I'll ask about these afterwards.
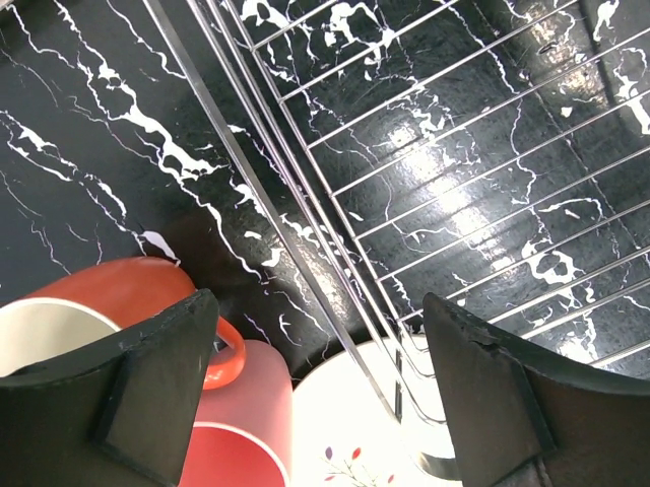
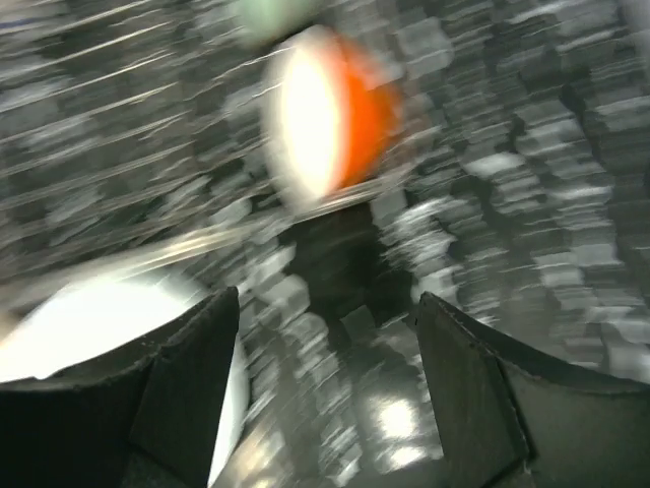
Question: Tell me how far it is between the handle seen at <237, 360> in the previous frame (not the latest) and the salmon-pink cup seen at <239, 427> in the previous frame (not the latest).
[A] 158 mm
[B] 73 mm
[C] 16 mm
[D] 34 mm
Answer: D

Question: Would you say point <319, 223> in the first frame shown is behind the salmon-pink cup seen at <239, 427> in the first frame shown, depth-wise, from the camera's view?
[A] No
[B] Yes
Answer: B

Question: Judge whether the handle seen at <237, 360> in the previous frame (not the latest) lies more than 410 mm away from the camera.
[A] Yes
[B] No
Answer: B

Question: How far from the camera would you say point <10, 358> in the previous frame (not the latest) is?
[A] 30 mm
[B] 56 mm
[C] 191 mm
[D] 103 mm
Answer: C

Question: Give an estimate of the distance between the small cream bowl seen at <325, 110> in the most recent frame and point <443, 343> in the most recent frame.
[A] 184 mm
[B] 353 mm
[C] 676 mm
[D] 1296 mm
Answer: A

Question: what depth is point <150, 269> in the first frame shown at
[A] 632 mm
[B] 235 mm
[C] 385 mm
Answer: B

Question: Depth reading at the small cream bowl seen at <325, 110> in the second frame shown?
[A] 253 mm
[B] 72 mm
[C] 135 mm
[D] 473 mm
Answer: A

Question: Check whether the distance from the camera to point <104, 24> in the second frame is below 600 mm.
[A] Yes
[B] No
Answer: A

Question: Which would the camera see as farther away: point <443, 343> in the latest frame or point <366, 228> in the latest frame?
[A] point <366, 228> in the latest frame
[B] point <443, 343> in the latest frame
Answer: A

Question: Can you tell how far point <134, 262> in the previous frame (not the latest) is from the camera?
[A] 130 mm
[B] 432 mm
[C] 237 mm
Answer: C

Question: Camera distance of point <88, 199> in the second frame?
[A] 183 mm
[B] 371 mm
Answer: B

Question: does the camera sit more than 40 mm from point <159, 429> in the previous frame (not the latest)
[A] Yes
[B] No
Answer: A

